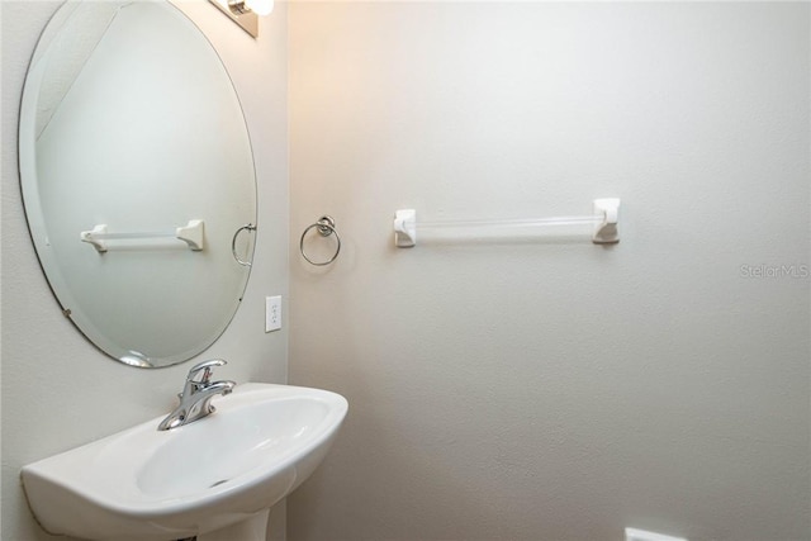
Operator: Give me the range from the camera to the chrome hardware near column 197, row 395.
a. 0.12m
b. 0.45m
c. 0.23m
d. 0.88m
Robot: d
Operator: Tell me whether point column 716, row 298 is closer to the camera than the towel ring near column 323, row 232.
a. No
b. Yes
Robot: b
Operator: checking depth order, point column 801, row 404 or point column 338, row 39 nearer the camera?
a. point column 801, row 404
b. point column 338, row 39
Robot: a
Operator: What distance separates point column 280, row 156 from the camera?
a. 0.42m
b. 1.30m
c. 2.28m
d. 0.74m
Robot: b
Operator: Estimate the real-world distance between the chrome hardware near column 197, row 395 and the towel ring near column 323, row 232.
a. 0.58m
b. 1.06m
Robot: a
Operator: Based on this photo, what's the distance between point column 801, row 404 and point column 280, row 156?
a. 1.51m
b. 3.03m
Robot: a
